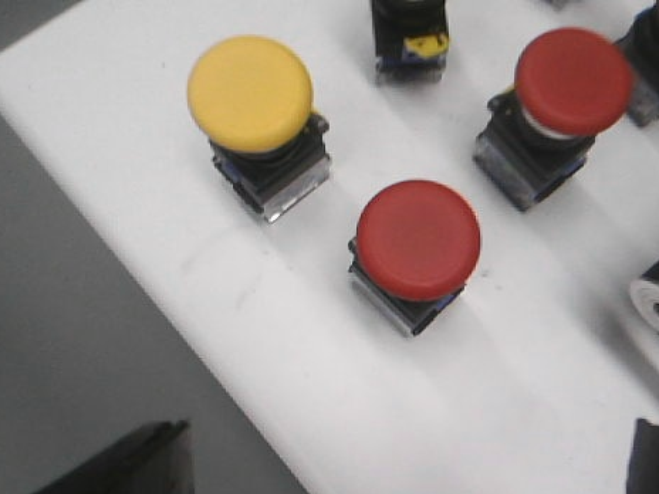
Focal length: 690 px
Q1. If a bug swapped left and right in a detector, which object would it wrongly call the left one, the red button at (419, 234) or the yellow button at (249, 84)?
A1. The red button.

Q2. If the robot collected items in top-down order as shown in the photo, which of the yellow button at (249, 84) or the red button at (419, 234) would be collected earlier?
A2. The yellow button.

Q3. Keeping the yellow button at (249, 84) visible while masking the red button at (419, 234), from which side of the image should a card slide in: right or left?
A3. Right.

